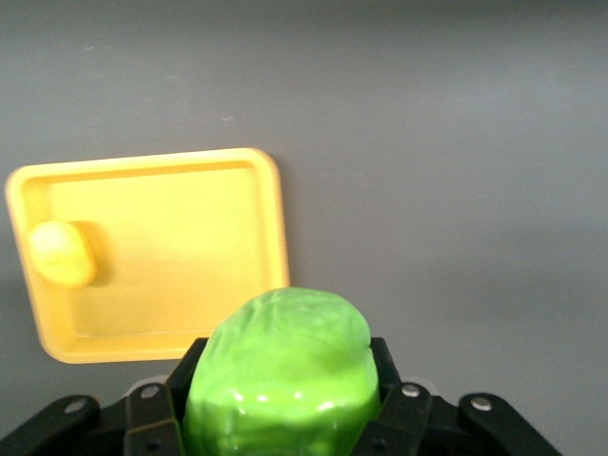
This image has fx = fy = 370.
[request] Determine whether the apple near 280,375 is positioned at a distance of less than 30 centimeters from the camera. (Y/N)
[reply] Y
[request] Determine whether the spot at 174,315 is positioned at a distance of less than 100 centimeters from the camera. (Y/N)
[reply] Y
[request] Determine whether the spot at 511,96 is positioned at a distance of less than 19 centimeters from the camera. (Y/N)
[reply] N
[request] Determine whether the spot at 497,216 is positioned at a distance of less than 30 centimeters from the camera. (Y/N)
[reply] N
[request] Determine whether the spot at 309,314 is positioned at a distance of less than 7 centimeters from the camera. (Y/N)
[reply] N
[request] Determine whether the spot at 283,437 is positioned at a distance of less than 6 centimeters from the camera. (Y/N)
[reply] N
